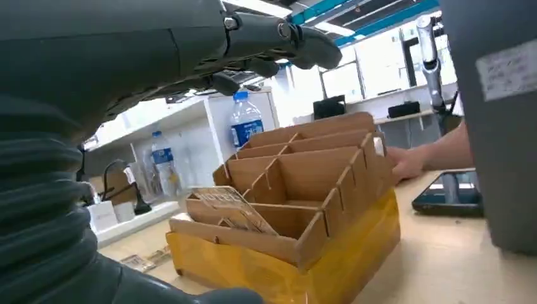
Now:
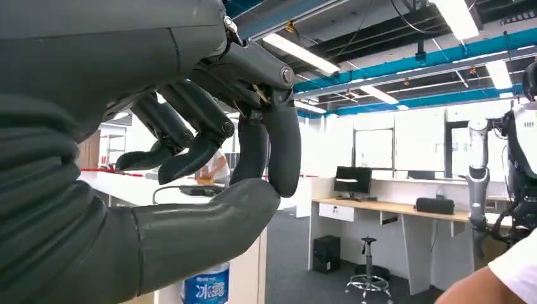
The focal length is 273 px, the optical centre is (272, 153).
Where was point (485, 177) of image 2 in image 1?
[437, 66]
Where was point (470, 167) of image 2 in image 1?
[424, 61]
